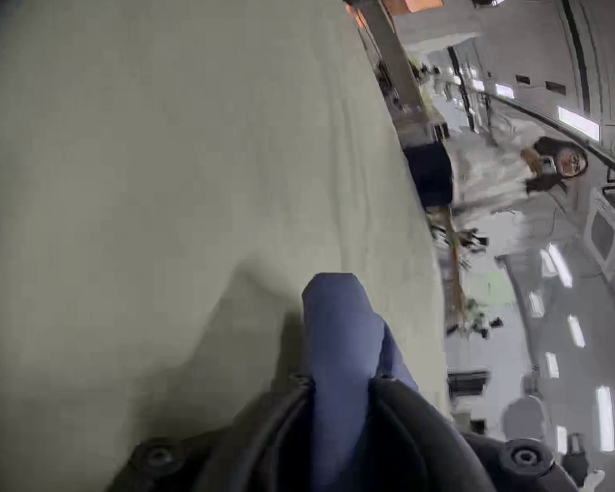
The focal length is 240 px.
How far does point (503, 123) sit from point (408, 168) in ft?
1.86

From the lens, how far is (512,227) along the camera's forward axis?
5211 millimetres

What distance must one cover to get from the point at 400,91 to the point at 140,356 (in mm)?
1708

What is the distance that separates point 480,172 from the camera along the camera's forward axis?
91.4 cm

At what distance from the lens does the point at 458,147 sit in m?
0.94

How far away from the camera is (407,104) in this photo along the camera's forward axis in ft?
4.22

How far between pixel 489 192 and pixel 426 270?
0.57 meters

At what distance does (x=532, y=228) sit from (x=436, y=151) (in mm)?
7145

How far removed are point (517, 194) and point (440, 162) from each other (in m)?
0.48

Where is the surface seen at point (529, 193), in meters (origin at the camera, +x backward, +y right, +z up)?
(-0.856, 1.158, 0.306)

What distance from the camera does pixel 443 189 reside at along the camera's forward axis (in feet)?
3.46

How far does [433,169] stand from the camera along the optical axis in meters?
1.03

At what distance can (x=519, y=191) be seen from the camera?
34.77 inches

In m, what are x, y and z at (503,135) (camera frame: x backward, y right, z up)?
(-0.791, 0.914, 0.560)

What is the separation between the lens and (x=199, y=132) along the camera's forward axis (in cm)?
10.8

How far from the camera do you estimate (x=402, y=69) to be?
3.543 ft

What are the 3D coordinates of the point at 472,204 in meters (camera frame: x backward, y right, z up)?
(-1.048, 0.871, 0.236)

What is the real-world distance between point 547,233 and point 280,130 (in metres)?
8.54
